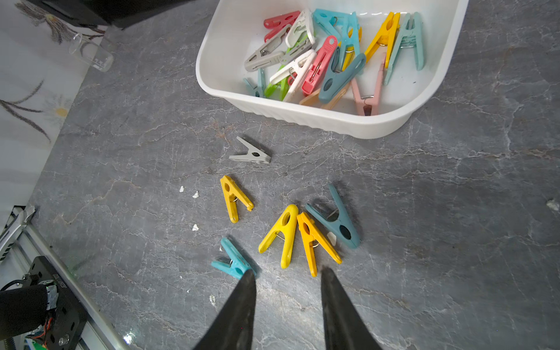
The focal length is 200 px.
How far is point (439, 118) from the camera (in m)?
0.183
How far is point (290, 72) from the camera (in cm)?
23.7
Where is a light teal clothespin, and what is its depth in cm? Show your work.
Position in the image: (232, 263)
Edges: (219, 269), (239, 252)
Span in the image = sqrt((239 - 219)^2 + (269 - 252)^2) = 26 px
Real span: about 2.8 cm
Depth = focal length * real span / span in the image = 200 * 2.8 / 26 = 21.5 cm
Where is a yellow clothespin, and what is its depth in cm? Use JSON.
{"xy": [232, 197], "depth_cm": 24.4}
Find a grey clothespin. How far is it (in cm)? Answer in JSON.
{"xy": [251, 154], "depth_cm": 24.1}
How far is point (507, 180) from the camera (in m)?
0.156
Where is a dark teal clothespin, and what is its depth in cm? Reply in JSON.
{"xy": [336, 218], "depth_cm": 19.6}
